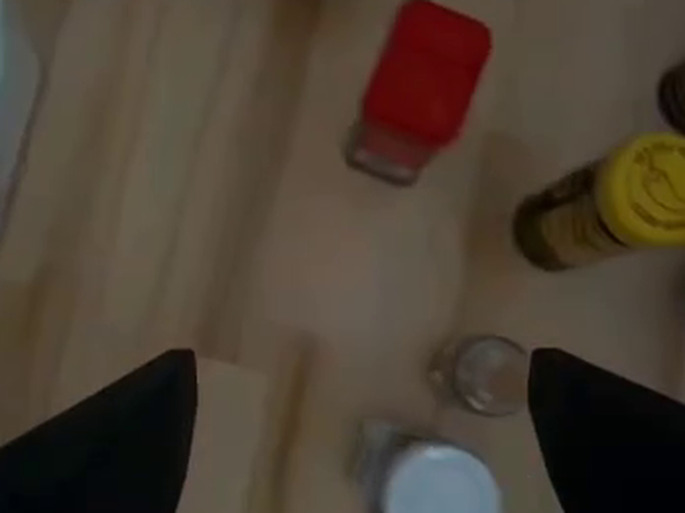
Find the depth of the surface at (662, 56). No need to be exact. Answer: 406 millimetres
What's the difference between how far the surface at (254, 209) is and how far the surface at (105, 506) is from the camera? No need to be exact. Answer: 295 millimetres
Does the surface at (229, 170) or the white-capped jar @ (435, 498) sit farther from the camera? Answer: the surface at (229, 170)
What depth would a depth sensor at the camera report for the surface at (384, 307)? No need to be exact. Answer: 364 millimetres
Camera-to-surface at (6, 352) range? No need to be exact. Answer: 337 millimetres
